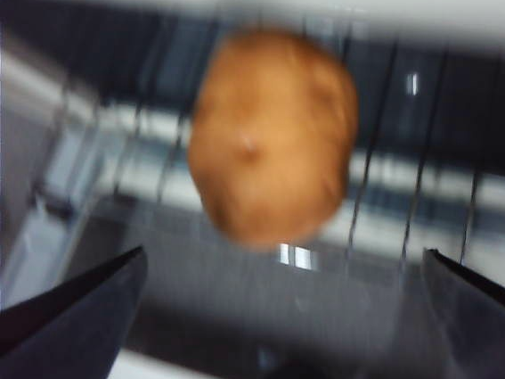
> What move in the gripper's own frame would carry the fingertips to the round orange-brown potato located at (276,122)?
left 0.005 m; up 0.041 m; forward 0.019 m
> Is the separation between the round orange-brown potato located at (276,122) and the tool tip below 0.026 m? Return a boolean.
false
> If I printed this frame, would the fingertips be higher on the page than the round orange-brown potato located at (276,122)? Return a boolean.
false
